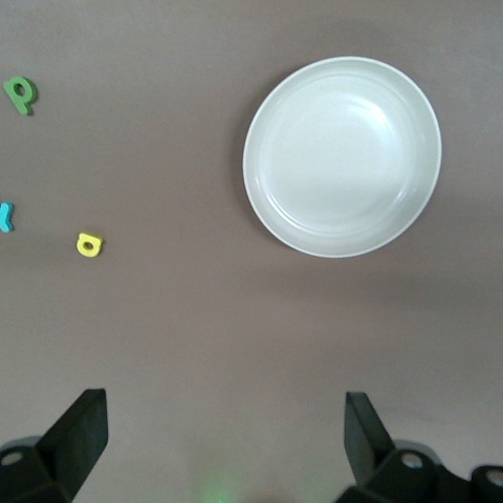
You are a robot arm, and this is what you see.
**Please report the distance between the lens and the yellow letter at (89, 243). In cm, please.**
45.6 cm

**how far left right up down to get on the yellow letter at (89, 243)
In cm, please.**
17.4 cm to the left, 3.6 cm up

